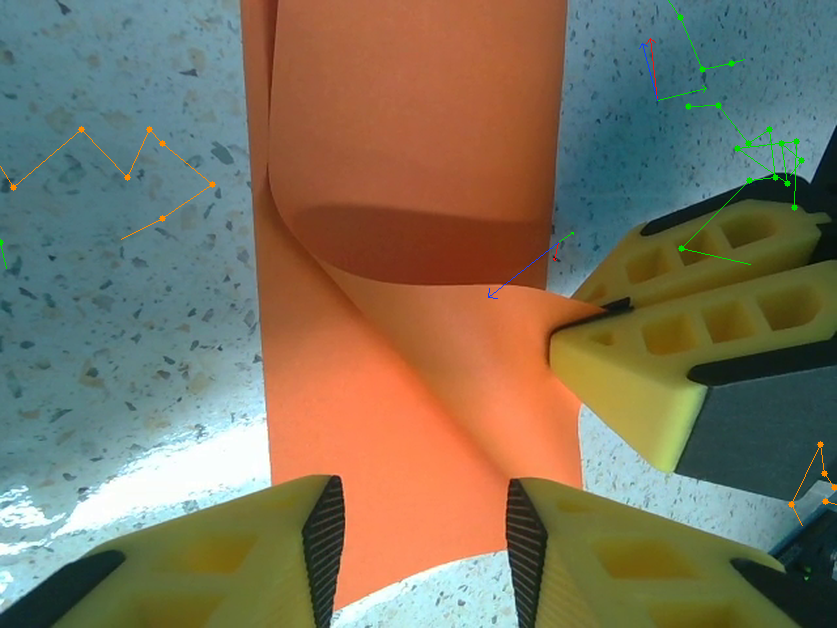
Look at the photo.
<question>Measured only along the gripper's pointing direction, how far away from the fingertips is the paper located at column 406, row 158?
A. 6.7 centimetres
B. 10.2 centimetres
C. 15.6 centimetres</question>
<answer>A.</answer>
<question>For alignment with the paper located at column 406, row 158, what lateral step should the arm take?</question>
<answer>left 0.6 centimetres</answer>
